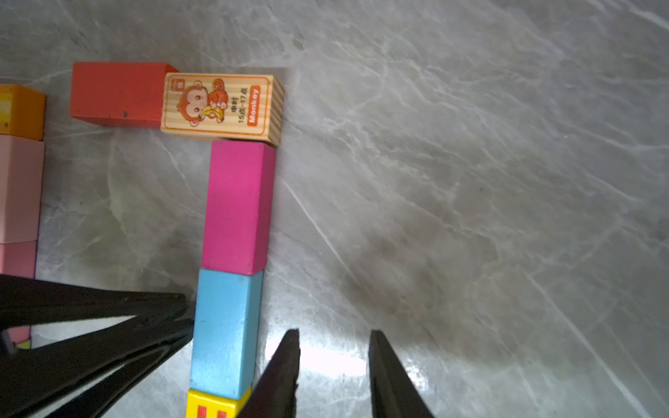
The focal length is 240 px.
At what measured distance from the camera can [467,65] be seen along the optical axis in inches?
4.56

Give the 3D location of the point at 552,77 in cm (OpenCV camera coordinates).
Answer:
(10.0, -5.6, 11.0)

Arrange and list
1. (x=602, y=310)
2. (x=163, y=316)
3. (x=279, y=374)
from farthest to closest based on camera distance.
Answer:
(x=163, y=316) > (x=602, y=310) > (x=279, y=374)

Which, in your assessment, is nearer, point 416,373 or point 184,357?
point 416,373

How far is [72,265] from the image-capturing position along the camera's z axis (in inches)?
6.01

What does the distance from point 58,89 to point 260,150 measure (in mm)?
154

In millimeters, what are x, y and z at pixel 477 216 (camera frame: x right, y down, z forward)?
(68, 3, 115)

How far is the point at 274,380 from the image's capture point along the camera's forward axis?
0.227 ft

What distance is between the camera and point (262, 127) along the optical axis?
117 mm

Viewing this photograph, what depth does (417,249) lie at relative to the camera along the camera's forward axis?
120 mm

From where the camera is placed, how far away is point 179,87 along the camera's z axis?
0.408 ft

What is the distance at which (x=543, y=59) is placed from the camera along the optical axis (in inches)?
4.35

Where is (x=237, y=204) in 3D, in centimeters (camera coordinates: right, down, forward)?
(-4.8, -0.2, 11.9)

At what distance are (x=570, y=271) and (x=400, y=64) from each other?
120 mm

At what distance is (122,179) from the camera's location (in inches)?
5.77

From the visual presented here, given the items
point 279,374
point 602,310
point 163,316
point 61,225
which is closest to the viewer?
point 279,374

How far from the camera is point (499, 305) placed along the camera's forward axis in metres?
0.11

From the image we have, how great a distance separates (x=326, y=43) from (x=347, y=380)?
16.4 centimetres

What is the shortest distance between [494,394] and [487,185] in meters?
0.09

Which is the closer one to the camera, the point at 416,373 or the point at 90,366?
the point at 90,366

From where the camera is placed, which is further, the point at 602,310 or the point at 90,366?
the point at 602,310

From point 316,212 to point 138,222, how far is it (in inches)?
4.33

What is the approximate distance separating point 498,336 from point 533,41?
0.13 metres
